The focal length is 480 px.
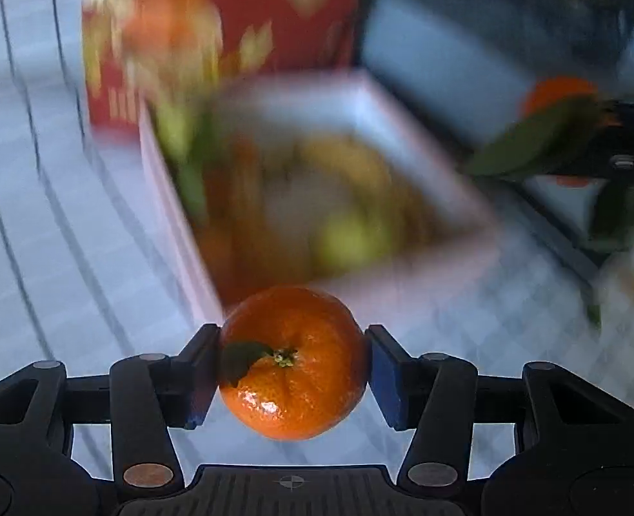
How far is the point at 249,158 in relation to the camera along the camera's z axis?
14.64 inches

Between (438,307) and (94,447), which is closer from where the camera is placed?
(94,447)

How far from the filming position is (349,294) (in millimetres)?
258

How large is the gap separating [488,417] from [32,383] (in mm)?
91

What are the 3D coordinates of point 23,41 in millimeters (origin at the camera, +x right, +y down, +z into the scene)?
(-253, -184, 330)

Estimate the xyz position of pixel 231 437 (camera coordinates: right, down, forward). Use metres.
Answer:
(-0.047, 0.102, 0.256)

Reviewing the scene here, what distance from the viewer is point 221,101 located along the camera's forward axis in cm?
34.9

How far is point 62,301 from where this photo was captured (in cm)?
28.7

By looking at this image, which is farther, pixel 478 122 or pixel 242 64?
pixel 478 122

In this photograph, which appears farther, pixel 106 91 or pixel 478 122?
pixel 478 122

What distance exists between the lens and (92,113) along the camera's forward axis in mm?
373

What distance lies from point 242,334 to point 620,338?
358 mm

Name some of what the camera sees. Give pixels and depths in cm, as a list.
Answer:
- mandarin [291,363]: 12.6 cm
- white box [417,153]: 36.5 cm

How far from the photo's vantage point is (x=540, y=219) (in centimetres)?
38.3

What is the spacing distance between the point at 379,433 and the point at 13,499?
0.247 meters

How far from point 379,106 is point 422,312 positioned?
176mm

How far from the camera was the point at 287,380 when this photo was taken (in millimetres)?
125

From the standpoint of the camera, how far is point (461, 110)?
1.346 ft
